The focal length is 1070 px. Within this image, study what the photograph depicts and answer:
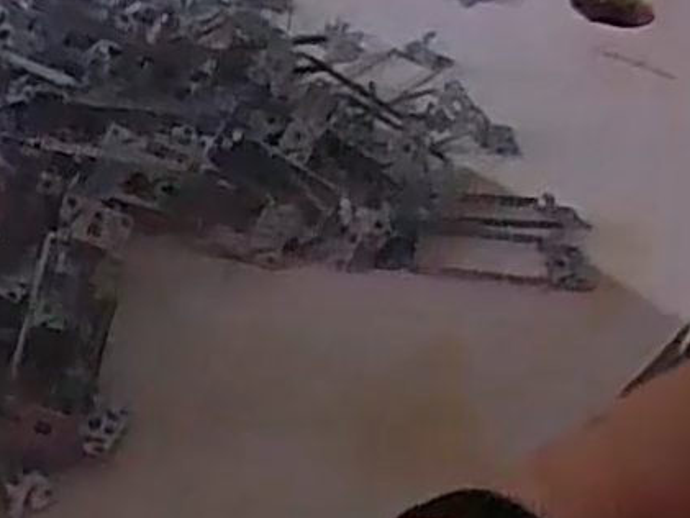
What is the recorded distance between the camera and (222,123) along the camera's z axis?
21.48 inches

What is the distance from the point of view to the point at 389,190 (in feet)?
1.815

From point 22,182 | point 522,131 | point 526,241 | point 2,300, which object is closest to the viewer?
point 2,300

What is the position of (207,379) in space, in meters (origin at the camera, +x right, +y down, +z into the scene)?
(-0.059, 0.052, 0.457)

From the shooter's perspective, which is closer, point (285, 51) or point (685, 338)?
point (685, 338)

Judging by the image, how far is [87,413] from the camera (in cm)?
42.5

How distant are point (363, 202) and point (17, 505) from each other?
0.763 ft

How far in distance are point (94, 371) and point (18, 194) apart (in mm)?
103

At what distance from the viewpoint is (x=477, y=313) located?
517 mm

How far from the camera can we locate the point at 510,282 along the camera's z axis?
0.534 metres

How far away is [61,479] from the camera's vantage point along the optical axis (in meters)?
0.410

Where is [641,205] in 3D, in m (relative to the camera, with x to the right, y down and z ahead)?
(0.164, -0.030, 0.618)

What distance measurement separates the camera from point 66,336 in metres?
0.428

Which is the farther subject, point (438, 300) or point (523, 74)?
point (523, 74)

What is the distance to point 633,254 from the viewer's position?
56.7cm

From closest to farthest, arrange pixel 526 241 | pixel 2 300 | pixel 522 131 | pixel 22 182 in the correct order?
pixel 2 300
pixel 22 182
pixel 526 241
pixel 522 131

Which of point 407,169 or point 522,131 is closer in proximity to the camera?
point 407,169

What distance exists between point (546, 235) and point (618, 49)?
238mm

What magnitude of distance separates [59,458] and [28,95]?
0.664 ft

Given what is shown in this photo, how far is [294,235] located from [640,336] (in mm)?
170

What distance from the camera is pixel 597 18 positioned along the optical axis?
2.472ft

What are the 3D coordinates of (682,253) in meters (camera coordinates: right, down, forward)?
(0.176, -0.003, 0.585)

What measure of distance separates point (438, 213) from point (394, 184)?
27 millimetres
